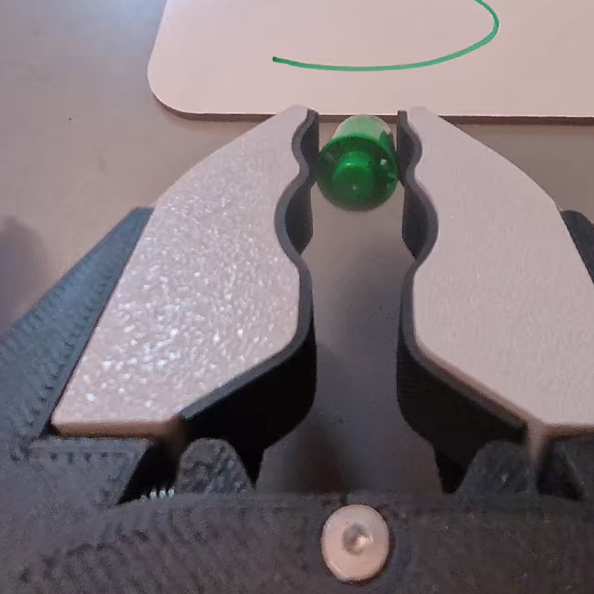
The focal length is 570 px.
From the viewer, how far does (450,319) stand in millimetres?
77

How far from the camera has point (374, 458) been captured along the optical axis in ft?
0.51

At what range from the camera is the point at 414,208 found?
9.8cm

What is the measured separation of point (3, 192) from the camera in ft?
0.61

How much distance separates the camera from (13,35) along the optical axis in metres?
0.21

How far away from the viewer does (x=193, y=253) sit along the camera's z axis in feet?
0.29

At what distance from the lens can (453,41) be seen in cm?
18.7

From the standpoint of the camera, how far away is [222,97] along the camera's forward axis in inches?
7.42

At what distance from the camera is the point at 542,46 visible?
183 mm

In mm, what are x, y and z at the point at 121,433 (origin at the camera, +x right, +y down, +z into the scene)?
(-19, 13, 71)
